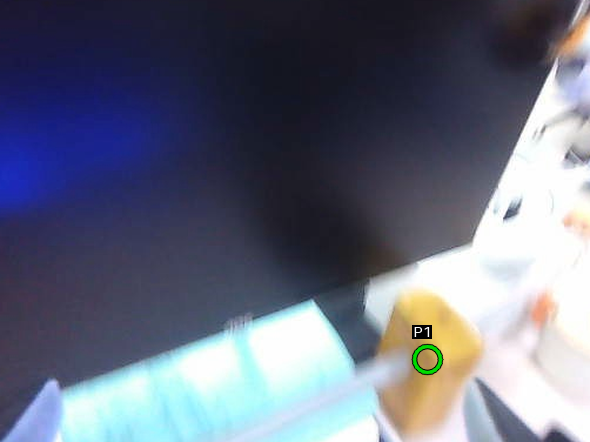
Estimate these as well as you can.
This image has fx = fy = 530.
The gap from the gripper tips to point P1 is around 0.44 m.
